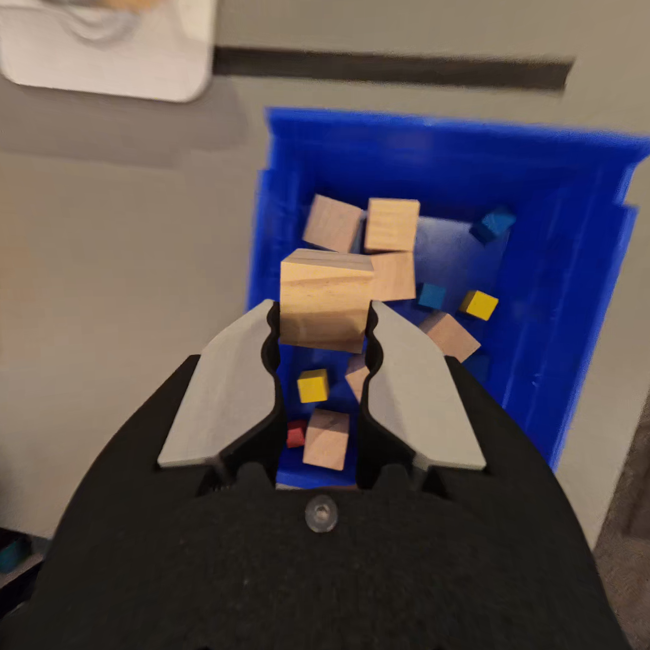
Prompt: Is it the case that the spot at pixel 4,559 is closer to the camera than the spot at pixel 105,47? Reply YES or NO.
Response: NO

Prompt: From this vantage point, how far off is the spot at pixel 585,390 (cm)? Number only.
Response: 25.9

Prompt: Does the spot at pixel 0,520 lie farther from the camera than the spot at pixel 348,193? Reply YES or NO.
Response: YES

